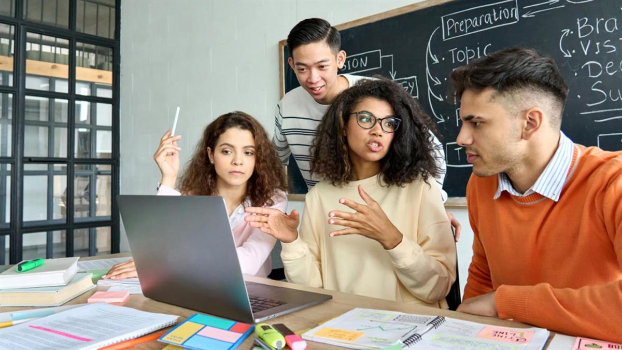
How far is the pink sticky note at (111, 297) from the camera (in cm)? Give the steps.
Edges: (88, 297), (129, 296)
Physical size: about 9.7 cm
Apparent size = sqrt((129 - 88)^2 + (297 - 296)^2) = 41 px
Focal length: about 470 px
Depth = focal length * physical size / apparent size = 470 * 9.7 / 41 = 111.2 cm
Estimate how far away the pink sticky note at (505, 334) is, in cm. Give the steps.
Edges: (478, 332), (531, 338)
Physical size: about 8.8 cm
Apparent size = sqrt((531 - 478)^2 + (338 - 332)^2) = 53 px
Depth = focal length * physical size / apparent size = 470 * 8.8 / 53 = 78.0 cm
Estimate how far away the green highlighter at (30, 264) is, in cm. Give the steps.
Edges: (16, 268), (44, 262)
Physical size: about 7.6 cm
Apparent size = sqrt((44 - 16)^2 + (268 - 262)^2) = 29 px
Depth = focal length * physical size / apparent size = 470 * 7.6 / 29 = 123.2 cm
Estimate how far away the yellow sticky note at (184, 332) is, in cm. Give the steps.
Edges: (159, 340), (204, 325)
Physical size: about 8.1 cm
Apparent size = sqrt((204 - 159)^2 + (340 - 325)^2) = 47 px
Depth = focal length * physical size / apparent size = 470 * 8.1 / 47 = 81.0 cm
